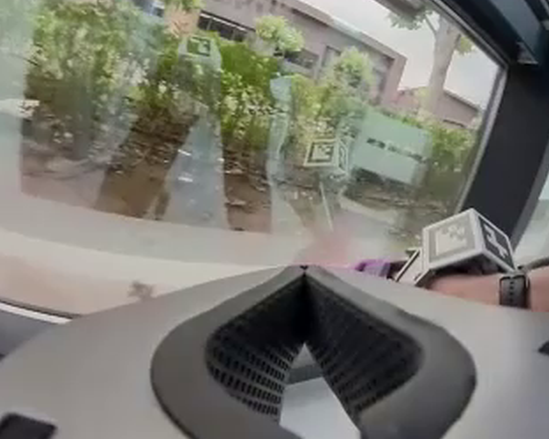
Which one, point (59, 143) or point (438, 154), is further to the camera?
point (438, 154)

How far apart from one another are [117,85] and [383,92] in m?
0.334

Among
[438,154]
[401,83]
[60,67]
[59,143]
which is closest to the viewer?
[60,67]

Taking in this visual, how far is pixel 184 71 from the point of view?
0.814ft

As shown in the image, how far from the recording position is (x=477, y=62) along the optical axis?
0.325m

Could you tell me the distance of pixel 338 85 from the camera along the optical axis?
0.297 meters

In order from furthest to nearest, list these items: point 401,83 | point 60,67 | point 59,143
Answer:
point 401,83 > point 59,143 > point 60,67

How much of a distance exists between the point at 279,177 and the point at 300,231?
0.099m

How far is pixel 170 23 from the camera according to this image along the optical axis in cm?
21.7

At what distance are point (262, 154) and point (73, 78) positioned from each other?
0.233 m

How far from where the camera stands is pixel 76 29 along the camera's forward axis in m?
0.196

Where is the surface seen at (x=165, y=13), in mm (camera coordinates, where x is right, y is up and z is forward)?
(-120, 201, 210)

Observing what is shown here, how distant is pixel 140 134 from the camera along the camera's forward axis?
276 millimetres

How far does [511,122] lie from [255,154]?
456 millimetres

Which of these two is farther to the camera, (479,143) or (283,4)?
(479,143)

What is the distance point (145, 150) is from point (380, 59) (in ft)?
1.048

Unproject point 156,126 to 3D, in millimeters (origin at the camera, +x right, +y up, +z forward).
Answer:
(-134, 98, 274)

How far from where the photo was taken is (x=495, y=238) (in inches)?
8.43

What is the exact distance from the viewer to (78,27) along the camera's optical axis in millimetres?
196

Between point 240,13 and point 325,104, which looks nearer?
point 240,13

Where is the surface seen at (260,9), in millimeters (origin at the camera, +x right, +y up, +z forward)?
(-21, 222, 228)

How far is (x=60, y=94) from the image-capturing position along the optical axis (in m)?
0.230

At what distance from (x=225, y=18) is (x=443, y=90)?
35.0 cm
